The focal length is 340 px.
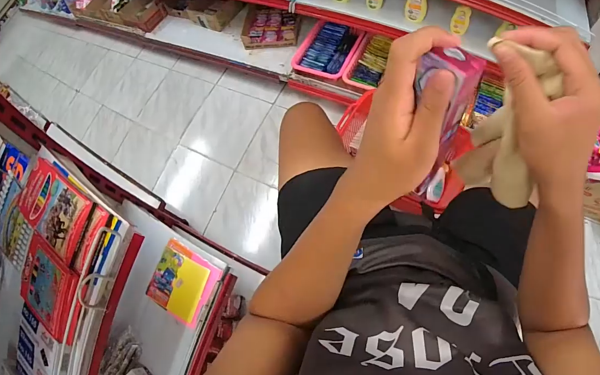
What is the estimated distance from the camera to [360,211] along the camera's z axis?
0.891ft

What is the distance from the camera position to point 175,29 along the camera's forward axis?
4.588 feet

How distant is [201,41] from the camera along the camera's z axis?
1316 millimetres

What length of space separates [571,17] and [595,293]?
1.00 metres

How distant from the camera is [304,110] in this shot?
0.69 meters

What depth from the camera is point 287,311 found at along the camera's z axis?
345 millimetres

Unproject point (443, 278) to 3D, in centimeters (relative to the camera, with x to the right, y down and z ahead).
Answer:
(17.3, 11.7, 38.0)

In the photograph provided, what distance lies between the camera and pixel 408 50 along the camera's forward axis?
191 mm

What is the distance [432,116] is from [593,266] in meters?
1.25

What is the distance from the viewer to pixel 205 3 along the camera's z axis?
1.33 m

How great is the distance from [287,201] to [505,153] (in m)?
0.46

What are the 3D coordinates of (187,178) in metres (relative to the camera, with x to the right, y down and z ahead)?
(-0.427, -0.028, 1.219)

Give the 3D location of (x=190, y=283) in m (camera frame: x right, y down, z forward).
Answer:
(-0.231, 0.193, 0.643)

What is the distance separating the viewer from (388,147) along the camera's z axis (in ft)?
0.74

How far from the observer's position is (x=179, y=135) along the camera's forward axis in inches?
51.38
